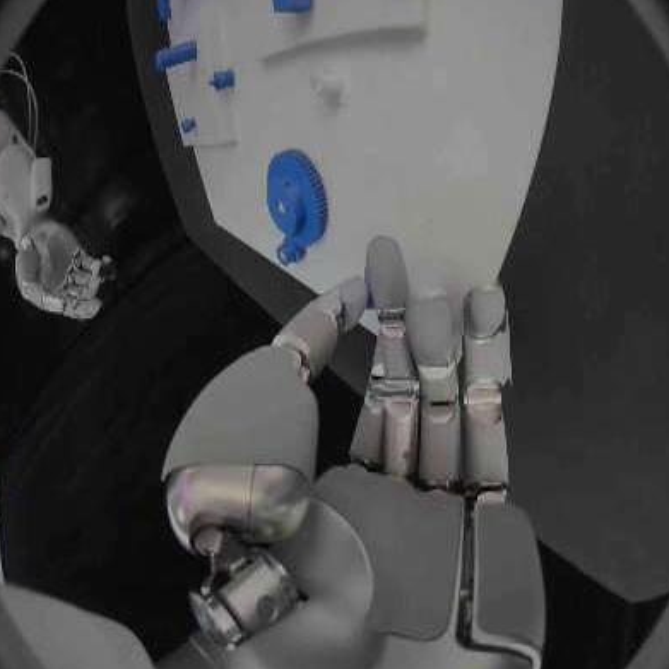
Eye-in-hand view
* **farther target (the point at (255, 106), the point at (409, 141)):** the point at (255, 106)
* **the gear at (295, 197) distance from viewpoint:** 15.6 cm
* **viewer distance to the point at (272, 165):** 16.0 cm
* **camera depth of the point at (416, 204):** 12.0 cm
* **d(the gear at (295, 197), the point at (409, 141)):** 8.5 cm
* **the point at (341, 118) depth:** 11.8 cm
